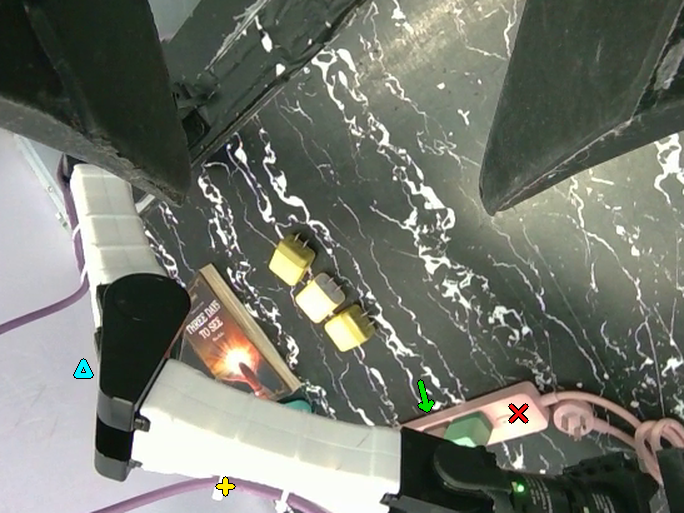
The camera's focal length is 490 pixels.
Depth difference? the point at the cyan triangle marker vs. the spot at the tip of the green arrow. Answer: around 15.2 cm
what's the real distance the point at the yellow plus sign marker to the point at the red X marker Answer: around 30.4 cm
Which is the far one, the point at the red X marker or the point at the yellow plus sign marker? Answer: the point at the red X marker
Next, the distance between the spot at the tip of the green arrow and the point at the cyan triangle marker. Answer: around 52.2 cm
